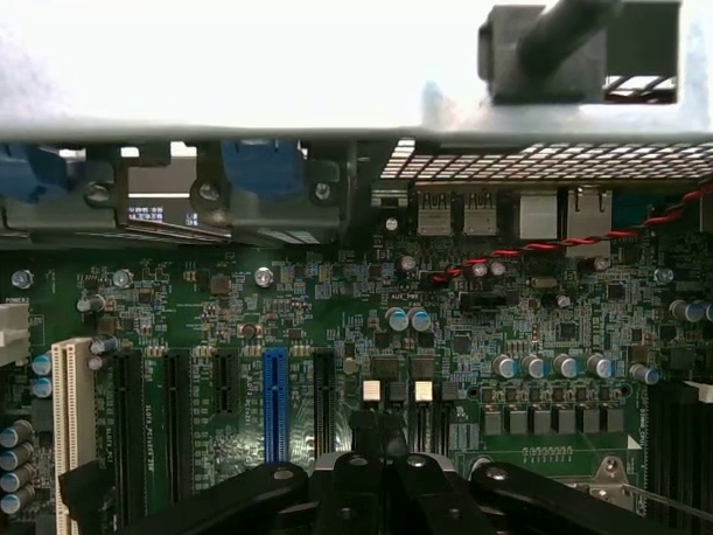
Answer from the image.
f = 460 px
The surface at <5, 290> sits 187 mm from the camera.
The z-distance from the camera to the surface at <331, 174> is 82 mm.
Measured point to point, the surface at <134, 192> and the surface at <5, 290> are 68 mm apart.
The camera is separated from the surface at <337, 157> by 82 mm.
